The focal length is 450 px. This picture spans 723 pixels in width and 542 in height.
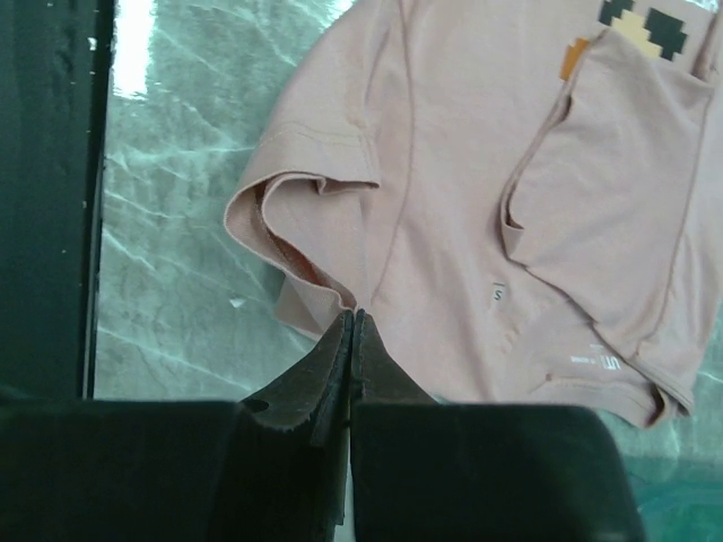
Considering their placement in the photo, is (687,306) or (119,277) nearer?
(119,277)

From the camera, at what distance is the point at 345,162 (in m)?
0.21

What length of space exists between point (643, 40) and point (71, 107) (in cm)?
36.4

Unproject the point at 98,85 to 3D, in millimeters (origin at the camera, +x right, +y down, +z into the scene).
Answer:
(-137, -92, 221)

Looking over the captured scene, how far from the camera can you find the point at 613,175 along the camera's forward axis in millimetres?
325

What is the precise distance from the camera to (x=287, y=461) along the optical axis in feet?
0.16

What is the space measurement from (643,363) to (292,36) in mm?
360

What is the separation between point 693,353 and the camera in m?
0.39

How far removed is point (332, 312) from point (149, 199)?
12.9 cm

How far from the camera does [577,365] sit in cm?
35.2

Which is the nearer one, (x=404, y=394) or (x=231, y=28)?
(x=404, y=394)

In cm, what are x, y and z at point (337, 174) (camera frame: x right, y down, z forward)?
(-1.5, -4.3, 20.3)

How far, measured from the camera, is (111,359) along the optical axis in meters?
0.25

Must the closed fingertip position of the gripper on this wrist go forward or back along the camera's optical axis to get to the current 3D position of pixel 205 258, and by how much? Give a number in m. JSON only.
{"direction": "forward", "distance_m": 0.103}

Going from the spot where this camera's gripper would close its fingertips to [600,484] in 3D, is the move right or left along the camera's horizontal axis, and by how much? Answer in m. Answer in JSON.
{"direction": "right", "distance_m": 0.021}

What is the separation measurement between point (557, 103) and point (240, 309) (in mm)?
249

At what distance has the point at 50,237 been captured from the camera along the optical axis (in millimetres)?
226

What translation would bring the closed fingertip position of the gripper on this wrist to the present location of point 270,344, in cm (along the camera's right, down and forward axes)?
(-5.6, 2.8, 12.4)

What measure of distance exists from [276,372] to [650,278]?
300 mm

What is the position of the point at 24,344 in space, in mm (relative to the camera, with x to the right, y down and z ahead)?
(-183, 40, 232)

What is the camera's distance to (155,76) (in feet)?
0.75

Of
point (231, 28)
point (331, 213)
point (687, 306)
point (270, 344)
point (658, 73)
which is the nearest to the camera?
point (331, 213)

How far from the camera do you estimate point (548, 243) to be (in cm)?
31.6

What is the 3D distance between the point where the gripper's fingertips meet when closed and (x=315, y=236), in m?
0.06

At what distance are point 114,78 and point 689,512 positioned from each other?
1.959 ft

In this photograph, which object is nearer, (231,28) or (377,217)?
(231,28)

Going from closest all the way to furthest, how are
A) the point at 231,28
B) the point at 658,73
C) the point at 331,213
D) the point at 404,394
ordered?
the point at 404,394 → the point at 331,213 → the point at 231,28 → the point at 658,73
